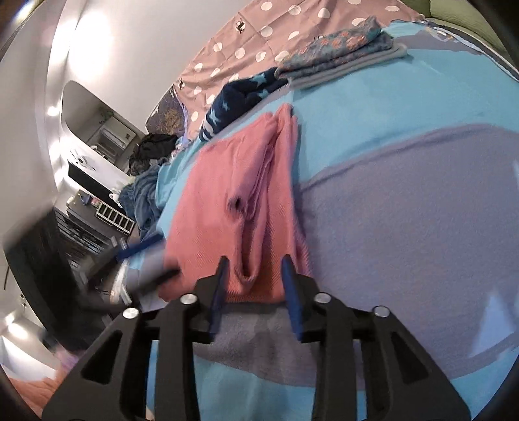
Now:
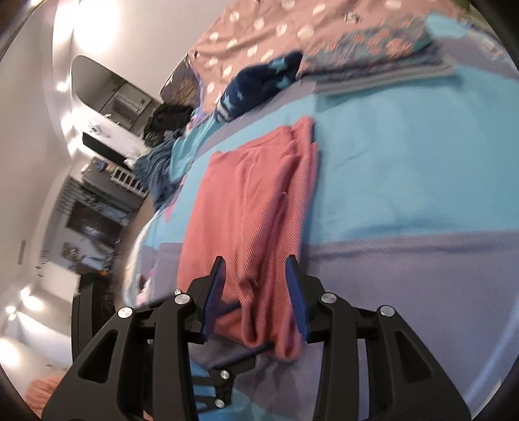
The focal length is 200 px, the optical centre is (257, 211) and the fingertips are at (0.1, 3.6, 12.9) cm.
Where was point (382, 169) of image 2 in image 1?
[354, 118]
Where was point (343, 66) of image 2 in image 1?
[313, 61]
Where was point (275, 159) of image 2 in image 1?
[261, 132]
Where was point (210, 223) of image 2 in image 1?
[199, 200]
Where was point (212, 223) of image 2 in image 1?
[202, 200]
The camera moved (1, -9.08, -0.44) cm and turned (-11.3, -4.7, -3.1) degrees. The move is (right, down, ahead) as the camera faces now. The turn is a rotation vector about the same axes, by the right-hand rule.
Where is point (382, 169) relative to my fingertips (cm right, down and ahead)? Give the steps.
Match in image 1: (354, 118)
Lens distortion: too large to triangulate
Estimated depth ≈ 15.2 cm
Right of the camera ≈ 11.3 cm
Down from the camera ≈ -3.7 cm
From the fingertips = (right, down, depth) − fingertips = (11.3, -3.7, 15.2) − (0.1, 3.6, 12.9) = (11.2, -7.3, 2.3) cm
Between the fingers? no
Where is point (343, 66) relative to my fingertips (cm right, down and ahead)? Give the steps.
Match in image 1: (313, 61)
Lens distortion: too large to triangulate
Estimated depth ≈ 19.3 cm
Right of the camera ≈ 11.4 cm
Down from the camera ≈ -19.0 cm
From the fingertips = (right, down, depth) − fingertips = (11.4, -19.0, 19.3) − (0.1, 3.6, 12.9) = (11.3, -22.6, 6.4) cm
Between the fingers? no
